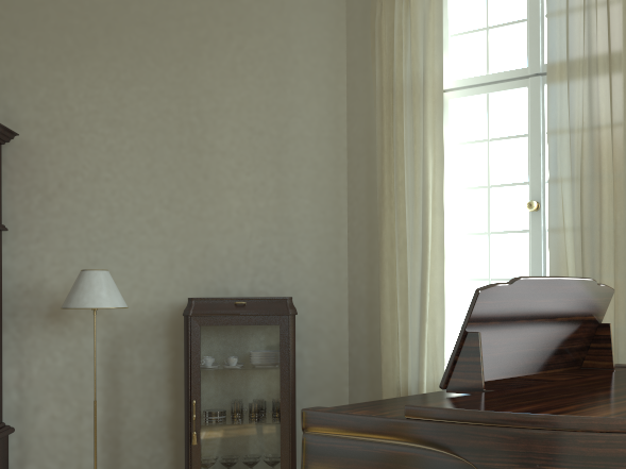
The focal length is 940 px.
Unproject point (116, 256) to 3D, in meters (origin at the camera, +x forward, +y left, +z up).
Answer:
(6.16, 1.24, -0.15)

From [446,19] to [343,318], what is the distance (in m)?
2.04

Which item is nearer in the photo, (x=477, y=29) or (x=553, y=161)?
(x=553, y=161)

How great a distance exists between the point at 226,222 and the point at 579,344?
3790mm

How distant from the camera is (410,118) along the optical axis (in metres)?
5.67

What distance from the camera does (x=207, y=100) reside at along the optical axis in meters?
6.24

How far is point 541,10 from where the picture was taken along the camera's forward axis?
5608mm

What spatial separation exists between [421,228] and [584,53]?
1360mm

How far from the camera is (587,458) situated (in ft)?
5.14

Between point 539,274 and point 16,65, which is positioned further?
point 16,65

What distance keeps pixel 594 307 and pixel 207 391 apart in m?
3.34

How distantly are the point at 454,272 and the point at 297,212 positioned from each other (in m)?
1.10

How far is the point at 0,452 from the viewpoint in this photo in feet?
19.0

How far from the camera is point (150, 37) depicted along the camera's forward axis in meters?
6.25

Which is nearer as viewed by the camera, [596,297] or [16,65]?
[596,297]

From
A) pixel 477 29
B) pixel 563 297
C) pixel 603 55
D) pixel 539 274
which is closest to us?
pixel 563 297

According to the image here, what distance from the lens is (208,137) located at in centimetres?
622

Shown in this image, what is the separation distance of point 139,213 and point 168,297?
1.86ft

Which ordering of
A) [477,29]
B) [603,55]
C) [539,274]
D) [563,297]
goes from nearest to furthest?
1. [563,297]
2. [603,55]
3. [539,274]
4. [477,29]

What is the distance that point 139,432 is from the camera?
6090 millimetres

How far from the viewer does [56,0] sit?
625 cm

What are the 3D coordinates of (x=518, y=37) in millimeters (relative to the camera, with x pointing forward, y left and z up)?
(5731, -1252, 1201)

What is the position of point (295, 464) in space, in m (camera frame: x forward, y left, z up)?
(5.60, 0.10, -1.37)
